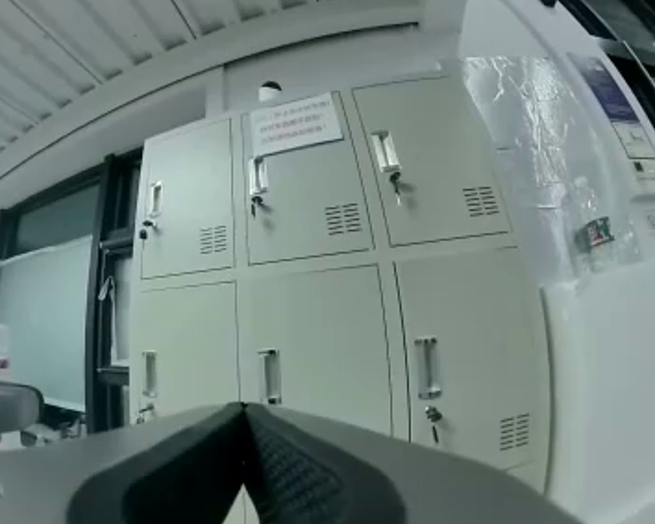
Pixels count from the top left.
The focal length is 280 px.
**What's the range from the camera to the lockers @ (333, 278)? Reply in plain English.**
The scene depth at the lockers @ (333, 278) is 22.0 inches.

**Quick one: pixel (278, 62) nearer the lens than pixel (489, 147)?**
no

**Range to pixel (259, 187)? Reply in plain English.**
The scene depth at pixel (259, 187) is 24.3 inches.

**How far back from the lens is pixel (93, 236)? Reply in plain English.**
The photo places pixel (93, 236) at a depth of 56.8 inches.

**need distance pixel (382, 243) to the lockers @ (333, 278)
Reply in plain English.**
distance from pixel (382, 243) to the lockers @ (333, 278) is roughly 4.6 inches

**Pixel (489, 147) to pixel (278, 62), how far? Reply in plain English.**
The direct distance between pixel (489, 147) and pixel (278, 62) works out to 49.4 inches.

